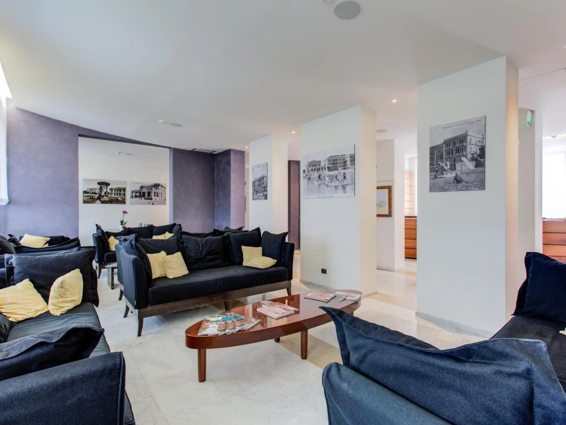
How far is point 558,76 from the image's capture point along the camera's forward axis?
3245 millimetres

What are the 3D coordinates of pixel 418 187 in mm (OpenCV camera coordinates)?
(1634, -299, 3586)

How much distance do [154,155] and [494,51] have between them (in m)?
7.74

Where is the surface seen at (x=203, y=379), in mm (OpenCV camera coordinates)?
(-588, 1240, 2268)

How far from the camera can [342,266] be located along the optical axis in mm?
4562

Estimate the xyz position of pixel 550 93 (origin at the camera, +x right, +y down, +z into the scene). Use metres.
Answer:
(3.41, -1.51, 3.75)

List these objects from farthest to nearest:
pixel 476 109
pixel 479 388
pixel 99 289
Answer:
pixel 99 289
pixel 476 109
pixel 479 388

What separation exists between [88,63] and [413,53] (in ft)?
11.3

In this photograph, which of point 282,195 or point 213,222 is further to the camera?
point 213,222

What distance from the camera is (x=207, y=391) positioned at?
216cm

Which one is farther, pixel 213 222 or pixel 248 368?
pixel 213 222

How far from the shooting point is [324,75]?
11.0 ft

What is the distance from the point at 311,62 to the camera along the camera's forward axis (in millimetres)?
3051

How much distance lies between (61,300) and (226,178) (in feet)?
18.9

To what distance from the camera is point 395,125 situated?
5.25 m

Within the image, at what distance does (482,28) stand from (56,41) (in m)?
3.90

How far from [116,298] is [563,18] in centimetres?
565

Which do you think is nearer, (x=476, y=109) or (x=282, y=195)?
(x=476, y=109)

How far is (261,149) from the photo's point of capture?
6277 mm

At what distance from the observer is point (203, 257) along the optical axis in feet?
13.5

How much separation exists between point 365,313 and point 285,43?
3.11 meters

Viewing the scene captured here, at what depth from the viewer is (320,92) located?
151 inches

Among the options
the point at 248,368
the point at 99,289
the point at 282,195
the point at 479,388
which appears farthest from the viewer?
the point at 282,195
